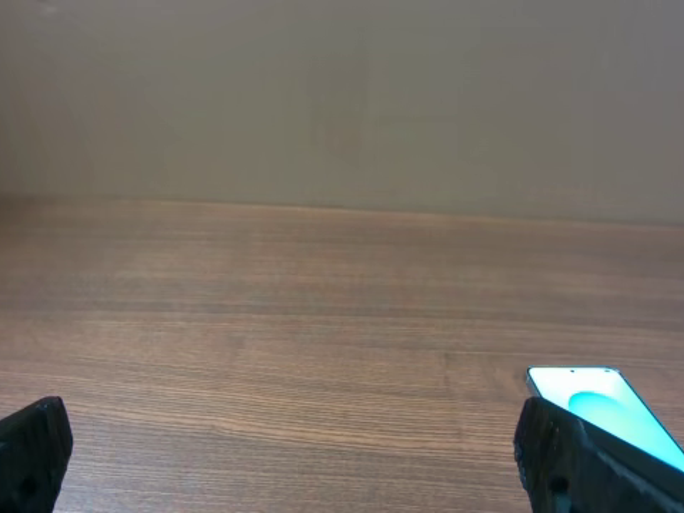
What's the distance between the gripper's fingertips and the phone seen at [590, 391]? That's about 0.317 m.
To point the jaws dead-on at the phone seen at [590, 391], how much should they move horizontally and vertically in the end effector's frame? The gripper should go 0.208 m right and 0.157 m down.
